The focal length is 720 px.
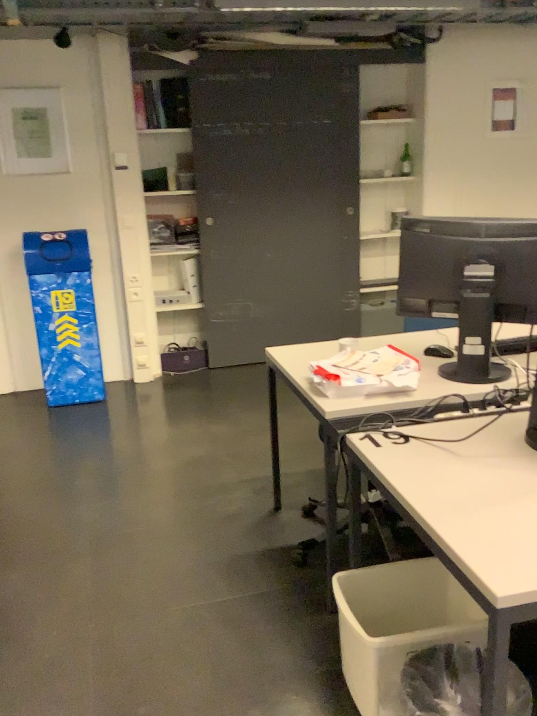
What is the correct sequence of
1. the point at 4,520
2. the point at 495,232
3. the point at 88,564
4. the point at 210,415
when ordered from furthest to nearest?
the point at 210,415, the point at 4,520, the point at 88,564, the point at 495,232

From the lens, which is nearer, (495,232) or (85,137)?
(495,232)

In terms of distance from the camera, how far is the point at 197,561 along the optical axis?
9.04 ft

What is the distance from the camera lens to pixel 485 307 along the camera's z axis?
2369mm

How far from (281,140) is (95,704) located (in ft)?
12.6

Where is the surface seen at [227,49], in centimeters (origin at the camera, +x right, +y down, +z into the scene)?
(-26, -200, 468)

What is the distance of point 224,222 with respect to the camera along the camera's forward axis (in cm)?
494

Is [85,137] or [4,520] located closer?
[4,520]

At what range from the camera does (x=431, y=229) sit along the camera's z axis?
8.09ft

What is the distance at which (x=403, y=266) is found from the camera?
99.9 inches

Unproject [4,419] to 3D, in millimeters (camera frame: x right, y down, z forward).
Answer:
(-1601, 369, 4349)

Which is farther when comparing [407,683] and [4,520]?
[4,520]

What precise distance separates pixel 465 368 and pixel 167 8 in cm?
217

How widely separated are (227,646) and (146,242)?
3143 mm

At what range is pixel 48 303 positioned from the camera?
4.45 m

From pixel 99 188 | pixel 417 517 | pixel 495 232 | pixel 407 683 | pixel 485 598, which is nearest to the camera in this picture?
pixel 485 598

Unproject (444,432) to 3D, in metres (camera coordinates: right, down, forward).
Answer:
(0.50, 0.21, 2.01)

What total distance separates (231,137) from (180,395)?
176 cm

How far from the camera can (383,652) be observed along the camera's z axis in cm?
177

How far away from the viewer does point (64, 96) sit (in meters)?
4.47

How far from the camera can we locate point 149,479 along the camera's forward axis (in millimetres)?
3467

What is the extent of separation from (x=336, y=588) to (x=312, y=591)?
507 millimetres

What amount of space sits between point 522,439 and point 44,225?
3.65 m
